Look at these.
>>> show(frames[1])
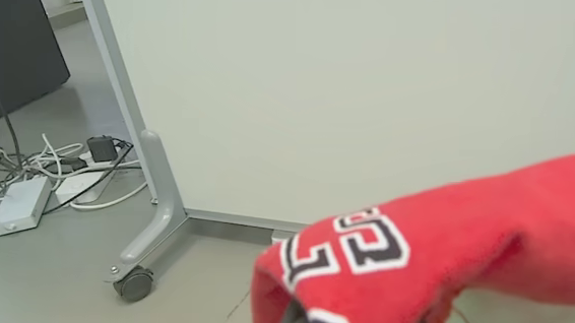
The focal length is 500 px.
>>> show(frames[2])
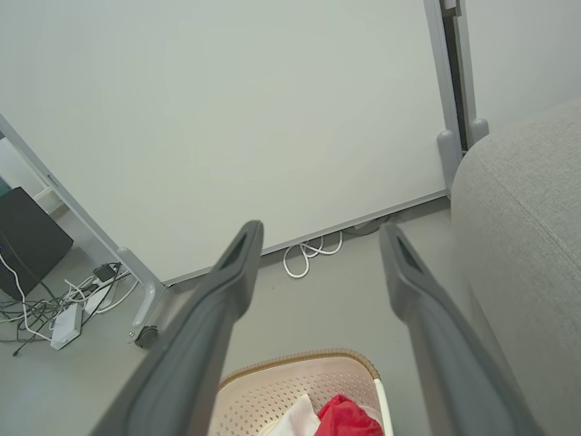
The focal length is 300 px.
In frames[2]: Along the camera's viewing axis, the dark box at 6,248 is 64.5 in out.
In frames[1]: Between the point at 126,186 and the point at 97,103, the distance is 29.4 in.
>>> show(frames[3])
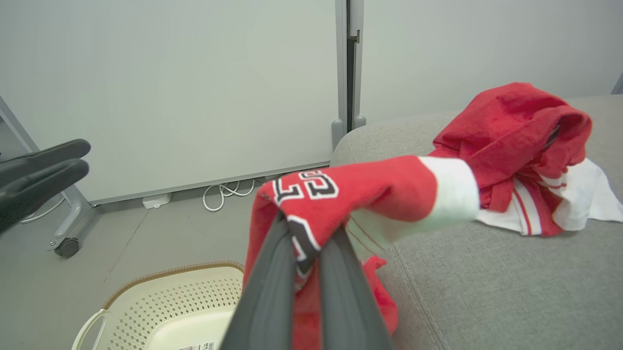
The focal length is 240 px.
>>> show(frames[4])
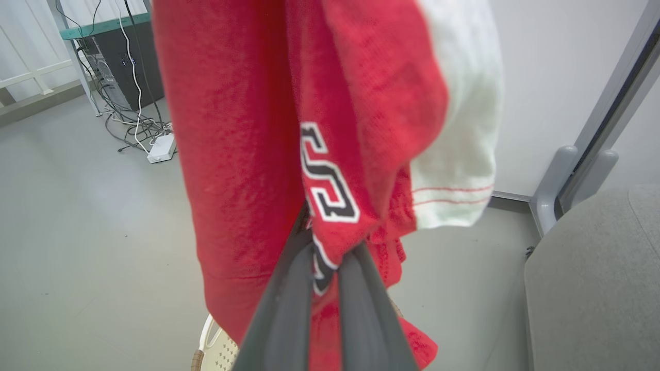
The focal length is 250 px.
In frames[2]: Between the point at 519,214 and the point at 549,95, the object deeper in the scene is the point at 549,95.
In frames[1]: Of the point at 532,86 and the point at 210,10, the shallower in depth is the point at 532,86.
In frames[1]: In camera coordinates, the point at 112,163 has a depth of 54.6 in.
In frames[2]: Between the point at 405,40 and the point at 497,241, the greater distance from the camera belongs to the point at 405,40.
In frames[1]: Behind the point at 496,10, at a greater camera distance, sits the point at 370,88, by 4.8 in.
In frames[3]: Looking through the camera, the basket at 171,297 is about 20.3 in away.
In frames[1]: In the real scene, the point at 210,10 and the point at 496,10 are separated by 15.8 in, point to point.
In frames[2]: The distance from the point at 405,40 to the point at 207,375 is 27.3 in.
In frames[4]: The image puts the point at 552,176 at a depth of 23.8 in.
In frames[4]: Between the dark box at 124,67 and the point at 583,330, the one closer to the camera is the point at 583,330.
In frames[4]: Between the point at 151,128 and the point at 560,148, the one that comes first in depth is the point at 560,148.
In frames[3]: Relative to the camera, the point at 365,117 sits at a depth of 32.5 in.
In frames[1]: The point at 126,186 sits 51.3 in from the camera.
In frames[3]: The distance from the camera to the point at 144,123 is 28.3 in.
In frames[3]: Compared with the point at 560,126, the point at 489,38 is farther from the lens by 20.0 in.
